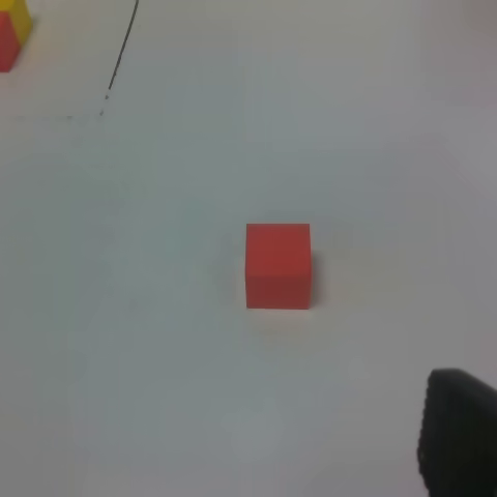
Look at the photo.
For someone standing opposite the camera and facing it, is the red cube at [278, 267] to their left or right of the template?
Left.
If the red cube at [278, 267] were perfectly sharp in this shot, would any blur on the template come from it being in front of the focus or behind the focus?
Behind the focus.
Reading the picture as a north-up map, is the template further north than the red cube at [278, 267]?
Yes.
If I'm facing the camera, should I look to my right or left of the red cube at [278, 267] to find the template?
Right.
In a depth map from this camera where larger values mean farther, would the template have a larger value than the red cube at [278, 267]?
Yes.
